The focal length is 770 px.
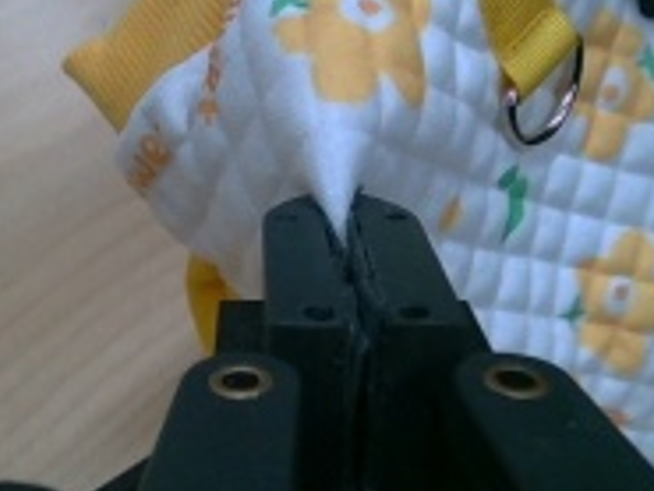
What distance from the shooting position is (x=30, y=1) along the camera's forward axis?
0.330m

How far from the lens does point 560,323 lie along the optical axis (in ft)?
0.590

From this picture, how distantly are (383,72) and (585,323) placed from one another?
9.4 centimetres

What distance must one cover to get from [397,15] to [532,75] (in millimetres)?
46

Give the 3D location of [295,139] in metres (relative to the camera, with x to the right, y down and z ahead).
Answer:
(-0.005, -0.016, 0.111)

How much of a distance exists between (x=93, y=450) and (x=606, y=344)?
136 mm

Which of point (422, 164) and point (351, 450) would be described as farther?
point (422, 164)

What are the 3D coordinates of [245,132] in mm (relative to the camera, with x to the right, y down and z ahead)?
(-13, -18, 123)

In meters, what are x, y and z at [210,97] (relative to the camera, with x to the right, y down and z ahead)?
(-0.020, -0.025, 0.128)

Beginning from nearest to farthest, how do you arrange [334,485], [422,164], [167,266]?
[334,485] < [422,164] < [167,266]

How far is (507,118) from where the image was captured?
15.9cm

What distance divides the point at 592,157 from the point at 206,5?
91 millimetres

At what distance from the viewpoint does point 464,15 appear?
5.66 inches

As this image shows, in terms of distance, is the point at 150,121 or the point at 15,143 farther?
the point at 15,143

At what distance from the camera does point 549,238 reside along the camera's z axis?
17.5cm

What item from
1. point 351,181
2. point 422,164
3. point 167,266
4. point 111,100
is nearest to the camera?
point 351,181

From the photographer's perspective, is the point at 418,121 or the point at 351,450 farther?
the point at 418,121

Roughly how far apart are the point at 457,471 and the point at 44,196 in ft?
0.733

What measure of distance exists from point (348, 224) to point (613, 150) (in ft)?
0.326

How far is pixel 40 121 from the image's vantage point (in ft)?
0.938

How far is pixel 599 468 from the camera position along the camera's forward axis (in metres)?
0.060

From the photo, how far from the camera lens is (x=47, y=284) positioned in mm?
241

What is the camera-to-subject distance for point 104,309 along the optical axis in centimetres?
23.9
